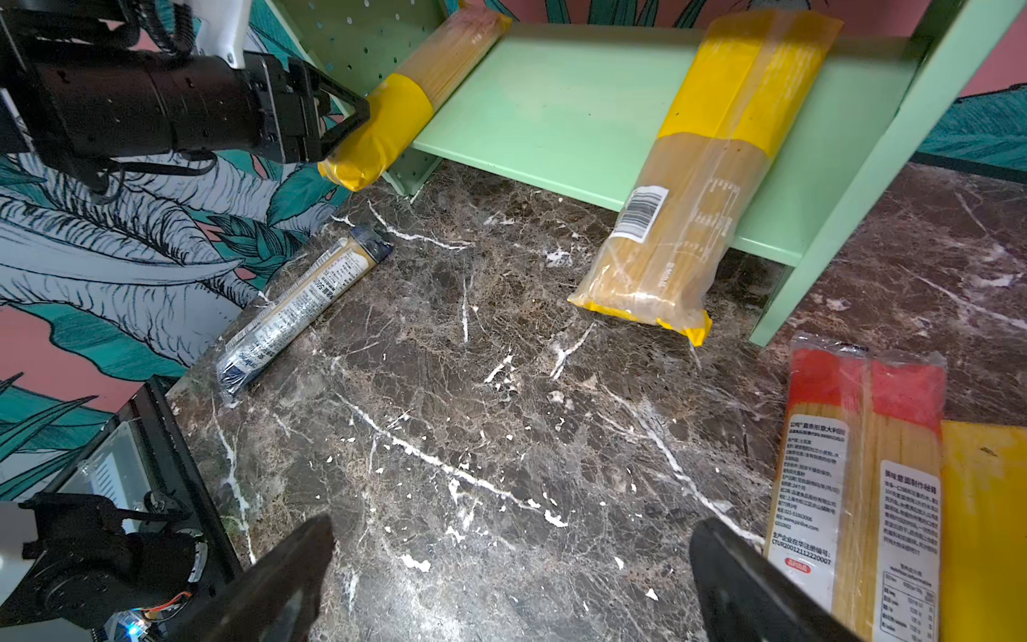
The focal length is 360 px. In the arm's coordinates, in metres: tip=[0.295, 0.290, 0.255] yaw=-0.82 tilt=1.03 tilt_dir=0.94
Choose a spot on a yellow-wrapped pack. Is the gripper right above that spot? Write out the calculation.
Yellow-wrapped pack: pixel (415, 90)
Going straight down, the gripper lands at: (594, 552)
Error right in the image ≈ -0.119 m
Error up in the image ≈ 0.397 m
Image right, in the arm's axes = (cos(yaw), sin(yaw)) = (cos(-0.82), sin(-0.82)) = (0.682, -0.731)
Image up, in the arm's axes = (-sin(yaw), cos(yaw)) = (0.731, 0.682)
Move = error right × image right + error up × image up = -0.119 × (0.682, -0.731) + 0.397 × (0.731, 0.682) = (0.209, 0.358) m
New position = tip + move = (0.295, 0.290) + (0.209, 0.358) = (0.504, 0.648) m
Length of the move = √(0.209² + 0.358²) = 0.415 m
Lined up (within 0.02 m)? 0.415 ≥ 0.02, so no
